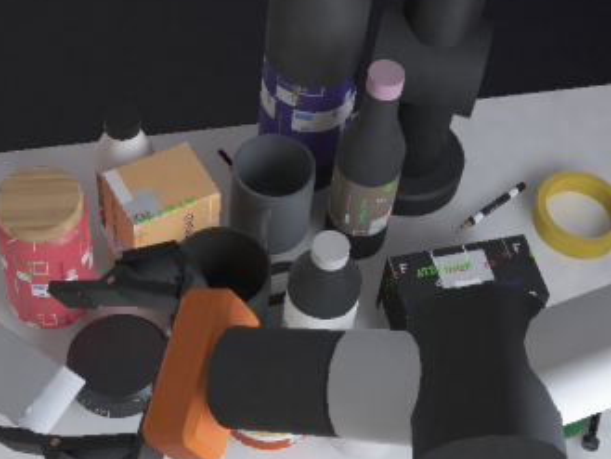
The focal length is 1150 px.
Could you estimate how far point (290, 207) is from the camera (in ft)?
3.44

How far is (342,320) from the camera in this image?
38.29 inches

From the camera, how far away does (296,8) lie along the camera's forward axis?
961mm

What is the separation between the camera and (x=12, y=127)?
2.21 metres

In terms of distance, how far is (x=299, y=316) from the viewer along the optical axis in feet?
3.19

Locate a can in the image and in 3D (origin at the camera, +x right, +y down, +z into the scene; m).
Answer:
(116, 363), at (-0.156, 0.111, 0.990)

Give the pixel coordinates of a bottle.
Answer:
(324, 285)

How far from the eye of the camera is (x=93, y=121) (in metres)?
2.23

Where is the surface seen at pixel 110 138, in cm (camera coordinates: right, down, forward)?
(-16.3, -7.7, 99.6)

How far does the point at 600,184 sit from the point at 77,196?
1.732ft

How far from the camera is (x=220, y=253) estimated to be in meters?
1.04

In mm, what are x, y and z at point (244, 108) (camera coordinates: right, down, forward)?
(-119, -237, 2283)

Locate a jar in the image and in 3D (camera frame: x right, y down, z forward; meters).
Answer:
(41, 242), at (-0.206, 0.010, 0.937)

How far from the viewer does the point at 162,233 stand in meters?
0.98
